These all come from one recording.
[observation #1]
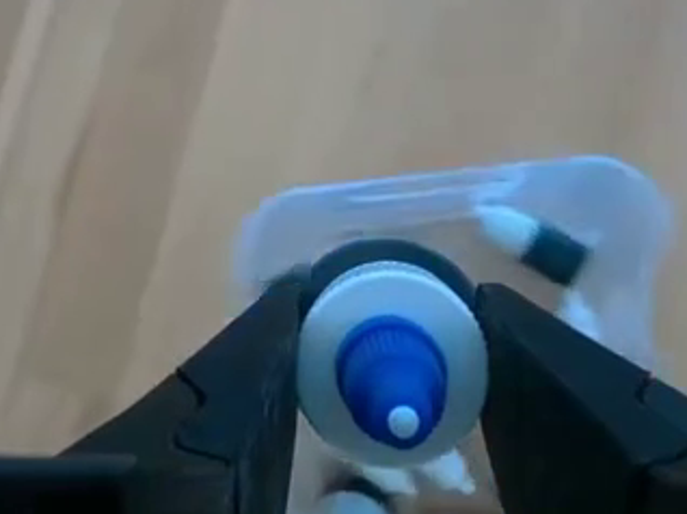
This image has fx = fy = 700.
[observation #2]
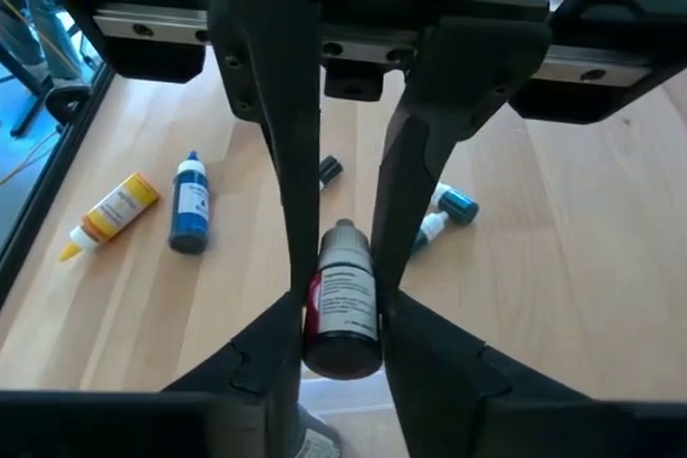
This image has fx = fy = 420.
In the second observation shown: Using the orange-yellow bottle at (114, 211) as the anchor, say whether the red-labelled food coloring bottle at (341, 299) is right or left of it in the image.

right

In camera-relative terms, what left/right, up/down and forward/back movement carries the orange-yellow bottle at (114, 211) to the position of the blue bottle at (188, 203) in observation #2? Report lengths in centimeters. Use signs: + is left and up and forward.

(-8.7, 0.5, -4.0)

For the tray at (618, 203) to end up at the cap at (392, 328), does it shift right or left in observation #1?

left

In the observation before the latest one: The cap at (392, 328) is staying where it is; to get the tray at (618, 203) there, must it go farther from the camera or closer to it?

closer

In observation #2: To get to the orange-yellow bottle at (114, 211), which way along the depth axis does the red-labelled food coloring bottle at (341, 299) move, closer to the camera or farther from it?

farther

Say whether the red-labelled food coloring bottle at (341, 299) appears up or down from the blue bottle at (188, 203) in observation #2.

down

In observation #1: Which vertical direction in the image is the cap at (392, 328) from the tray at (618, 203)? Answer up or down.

down

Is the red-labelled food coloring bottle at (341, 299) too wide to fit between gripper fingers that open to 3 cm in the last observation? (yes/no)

No

